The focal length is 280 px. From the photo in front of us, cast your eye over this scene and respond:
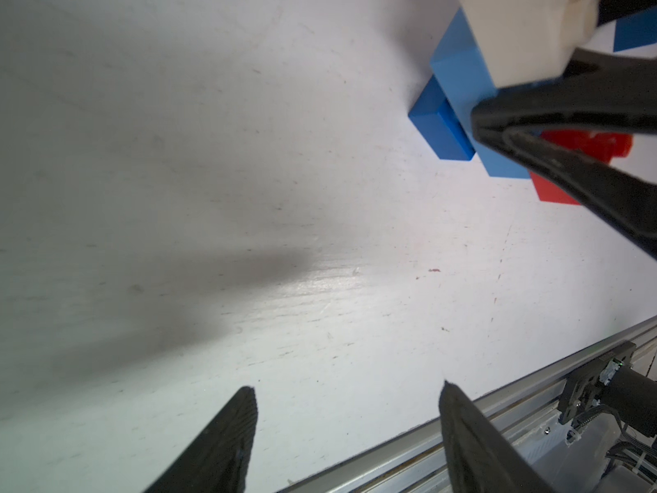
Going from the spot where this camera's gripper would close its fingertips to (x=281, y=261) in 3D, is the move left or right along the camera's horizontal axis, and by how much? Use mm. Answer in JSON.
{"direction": "left", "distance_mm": 28}

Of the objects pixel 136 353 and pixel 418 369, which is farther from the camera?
pixel 418 369

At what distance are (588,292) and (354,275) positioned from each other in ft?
1.00

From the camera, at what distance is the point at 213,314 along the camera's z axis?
11.5cm

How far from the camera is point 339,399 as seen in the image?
159 mm

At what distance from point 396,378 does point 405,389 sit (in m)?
0.01

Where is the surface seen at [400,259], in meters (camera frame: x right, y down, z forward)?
(0.039, 0.007, 0.148)

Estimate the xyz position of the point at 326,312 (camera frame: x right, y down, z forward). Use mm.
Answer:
(-1, 30, 137)

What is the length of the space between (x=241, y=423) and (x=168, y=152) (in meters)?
0.08

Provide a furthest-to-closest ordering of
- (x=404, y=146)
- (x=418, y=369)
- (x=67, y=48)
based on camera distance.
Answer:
(x=418, y=369)
(x=404, y=146)
(x=67, y=48)

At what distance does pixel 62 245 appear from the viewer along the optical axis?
0.295ft

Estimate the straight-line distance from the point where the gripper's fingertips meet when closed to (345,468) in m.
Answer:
0.12

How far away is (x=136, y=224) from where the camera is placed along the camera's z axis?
0.314ft

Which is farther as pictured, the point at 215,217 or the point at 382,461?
the point at 382,461

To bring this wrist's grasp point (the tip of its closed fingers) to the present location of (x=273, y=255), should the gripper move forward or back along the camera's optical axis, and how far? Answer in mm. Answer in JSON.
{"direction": "forward", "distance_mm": 22}

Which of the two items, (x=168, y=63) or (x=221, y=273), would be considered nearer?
(x=168, y=63)

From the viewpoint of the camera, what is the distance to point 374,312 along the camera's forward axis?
0.15 metres

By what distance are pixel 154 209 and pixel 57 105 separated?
3.3cm

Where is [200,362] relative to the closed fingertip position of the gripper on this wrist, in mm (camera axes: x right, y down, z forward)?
(-60, -5, 23)

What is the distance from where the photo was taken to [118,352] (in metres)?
0.10

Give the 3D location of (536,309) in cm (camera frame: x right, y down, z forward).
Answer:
(18.7, 5.4, 23.4)

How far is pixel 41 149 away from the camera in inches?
3.23

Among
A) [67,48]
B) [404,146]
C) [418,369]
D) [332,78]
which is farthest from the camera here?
[418,369]

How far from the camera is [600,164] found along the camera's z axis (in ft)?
0.23

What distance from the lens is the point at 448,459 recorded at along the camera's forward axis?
8.6 cm

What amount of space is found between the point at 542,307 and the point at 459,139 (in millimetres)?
209

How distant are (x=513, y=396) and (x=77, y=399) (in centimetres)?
31.8
